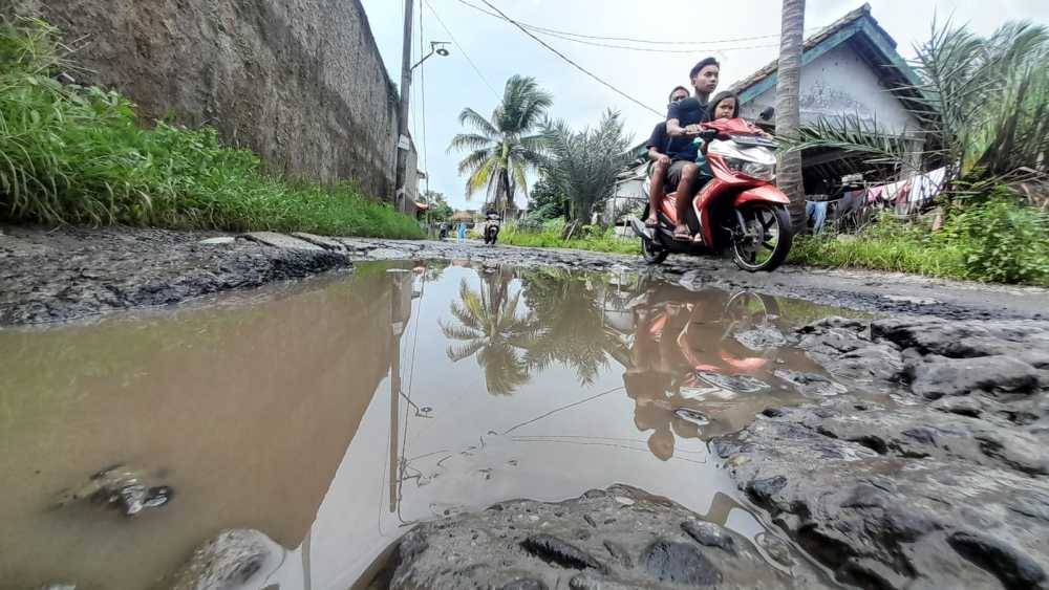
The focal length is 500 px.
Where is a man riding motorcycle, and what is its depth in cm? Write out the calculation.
Position in the image: (685, 137)
Opposite edges: (675, 238), (702, 60)
Size in pixels = sqrt((702 - 675)^2 + (238 - 60)^2) = 180 px
Real size ≈ 138.0 cm
Depth = focal length * real size / size in pixels = 500 * 138.0 / 180 = 383.3 cm
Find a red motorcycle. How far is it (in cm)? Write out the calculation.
Position in the image: (727, 204)
Opposite edges: (658, 263), (773, 141)
Size in pixels = sqrt((773 - 658)^2 + (263 - 141)^2) = 168 px
Real size ≈ 113.1 cm
Depth = focal length * real size / size in pixels = 500 * 113.1 / 168 = 336.6 cm
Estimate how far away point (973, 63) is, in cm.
364.3
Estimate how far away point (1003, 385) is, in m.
1.34
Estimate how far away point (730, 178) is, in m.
3.24
